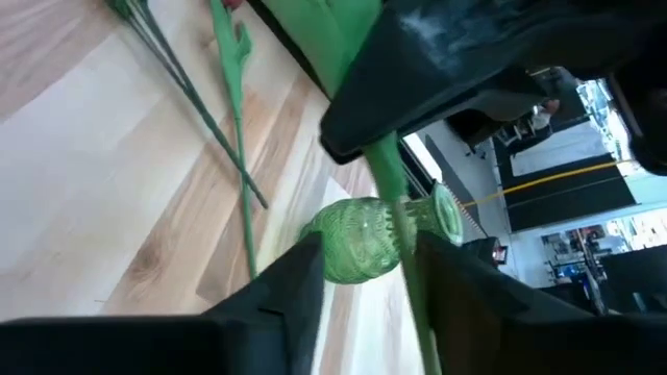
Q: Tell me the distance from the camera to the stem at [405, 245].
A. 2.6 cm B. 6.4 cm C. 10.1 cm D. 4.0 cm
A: C
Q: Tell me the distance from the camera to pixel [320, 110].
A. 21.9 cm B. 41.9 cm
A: B
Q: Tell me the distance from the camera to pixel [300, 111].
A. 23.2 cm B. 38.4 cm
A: B
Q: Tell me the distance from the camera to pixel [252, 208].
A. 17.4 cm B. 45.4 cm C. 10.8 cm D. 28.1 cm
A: D
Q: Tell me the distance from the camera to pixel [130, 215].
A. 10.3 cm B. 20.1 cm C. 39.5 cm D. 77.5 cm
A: B
